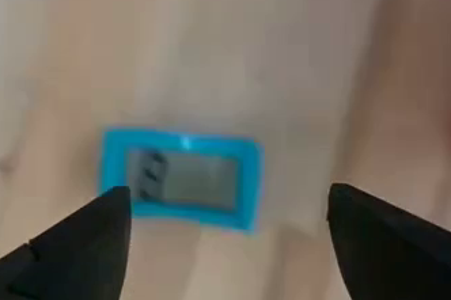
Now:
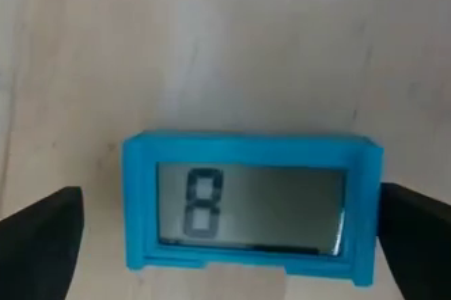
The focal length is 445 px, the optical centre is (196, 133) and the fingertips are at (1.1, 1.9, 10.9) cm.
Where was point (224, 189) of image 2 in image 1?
[166, 167]
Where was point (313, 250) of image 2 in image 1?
[217, 208]
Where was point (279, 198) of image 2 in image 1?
[199, 174]
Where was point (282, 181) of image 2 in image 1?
[201, 163]
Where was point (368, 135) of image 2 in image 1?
[254, 137]
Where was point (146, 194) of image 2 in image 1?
[117, 168]
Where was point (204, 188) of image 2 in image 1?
[154, 165]
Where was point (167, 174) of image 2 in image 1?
[131, 156]
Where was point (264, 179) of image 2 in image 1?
[190, 162]
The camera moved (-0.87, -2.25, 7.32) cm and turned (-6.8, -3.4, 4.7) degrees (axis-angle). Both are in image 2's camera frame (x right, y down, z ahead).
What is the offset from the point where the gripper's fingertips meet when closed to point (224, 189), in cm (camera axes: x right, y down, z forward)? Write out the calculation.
Same point in image 1: (166, 167)
Lens distortion: small
Corrected for the turn = (166, 167) rotated by (6.8, 3.4, -4.7) degrees = (193, 115)
Disparity in y = 115 − 189 = -74 px
Pixels from centre = 115 − 133 = -18 px
Depth = (focal length × move down − pixels from centre × move ahead) / disparity = (445 × (-2.25) − (-18) × 7.32) / (-74) = (-1001.25 − (-131.76)) / (-74) = -869.49 / (-74) = 11.7 cm
Right of the camera = (x − centre x) × depth / focal length = (224 − 196) × 11.7 / 445 = 0.7 cm
Down from the camera = (y − centre y) × depth / focal length = (189 − 133) × 11.7 / 445 = 1.5 cm
From the fingertips = (right, down, depth) − fingertips = (0.7, 1.5, 11.7) − (1.1, 1.9, 10.9) = (-0.4, -0.4, 0.8) cm
If I closed now, would that point be between the fingertips? maybe
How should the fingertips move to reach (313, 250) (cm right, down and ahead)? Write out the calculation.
Same point in image 1: (217, 208)
Lens distortion: small
Corrected for the turn = (217, 208) rotated by (6.8, 3.4, -4.7) degrees = (247, 152)
Disparity in y = 152 − 250 = -98 px
Pixels from centre = 152 − 133 = 19 px
Depth = (focal length × move down − pixels from centre × move ahead) / disparity = (445 × (-2.25) − 19 × 7.32) / (-98) = (-1001.25 − 139.08) / (-98) = -1140.33 / (-98) = 11.6 cm
Right of the camera = (x − centre x) × depth / focal length = (313 − 196) × 11.6 / 445 = 3.0 cm
Down from the camera = (y − centre y) × depth / focal length = (250 − 133) × 11.6 / 445 = 3.0 cm
From the fingertips = (right, down, depth) − fingertips = (3.0, 3.0, 11.6) − (1.1, 1.9, 10.9) = (1.9, 1.1, 0.7) cm
If I closed now, would that point be between the fingertips? maybe
